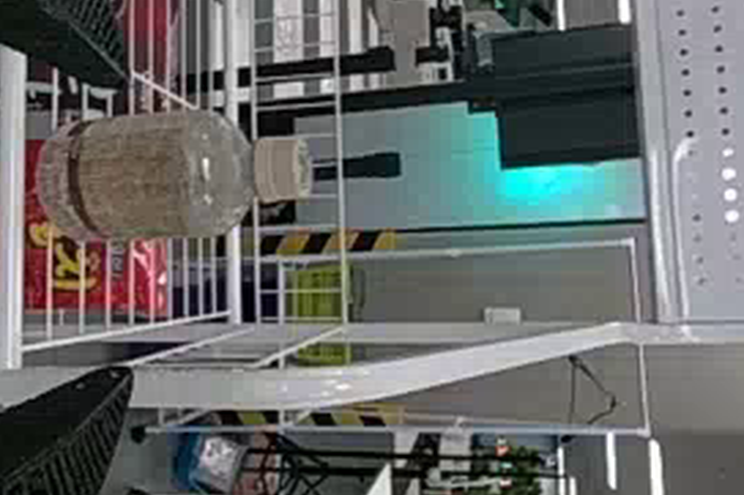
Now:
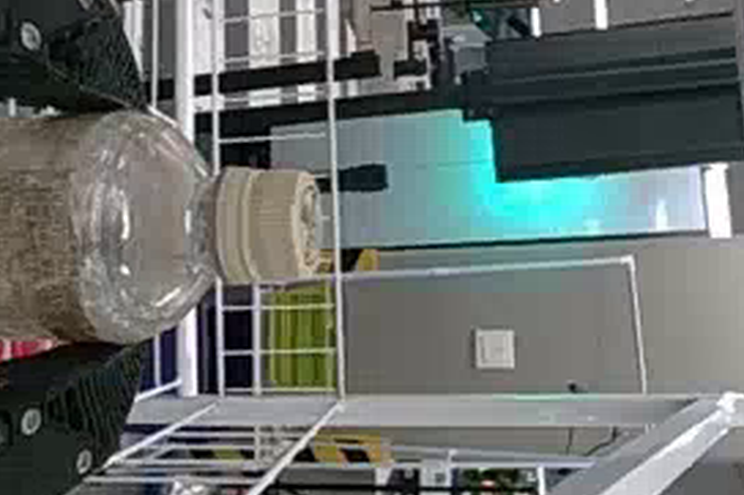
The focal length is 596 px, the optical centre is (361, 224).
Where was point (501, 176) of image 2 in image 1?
[504, 163]
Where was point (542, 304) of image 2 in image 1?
[549, 284]
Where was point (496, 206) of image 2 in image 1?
[507, 191]
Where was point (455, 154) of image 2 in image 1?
[463, 143]
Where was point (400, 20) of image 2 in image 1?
[422, 7]
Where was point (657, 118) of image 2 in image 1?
hidden
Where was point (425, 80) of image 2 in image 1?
[447, 67]
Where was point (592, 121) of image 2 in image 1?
[589, 112]
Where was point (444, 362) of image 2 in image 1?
hidden
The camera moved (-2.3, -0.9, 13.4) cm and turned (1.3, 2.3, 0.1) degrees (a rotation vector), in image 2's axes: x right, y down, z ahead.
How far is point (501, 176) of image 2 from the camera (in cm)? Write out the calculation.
In image 1: (504, 163)
Lens distortion: small
With the camera's turn undone = (504, 163) rotated by (-1.3, -2.3, -0.1) degrees = (479, 177)
Disparity in x = 479 − 501 = -22 px
Pixels from centre = 479 − 361 = 118 px
Depth = (focal length × move right − pixels from centre × move ahead) / disparity = (596 × (-2.3) − 118 × 13.4) / (-22) = (-1370.8 − 1581.2) / (-22) = -2952 / (-22) = 134.2 cm
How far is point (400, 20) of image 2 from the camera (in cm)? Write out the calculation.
In image 1: (422, 7)
Lens distortion: small
With the camera's turn undone = (422, 7) rotated by (-1.3, -2.3, -0.1) degrees = (397, 23)
Disparity in x = 397 − 400 = -3 px, too small to triangulate
Depth by eye ≈ 706.6 cm
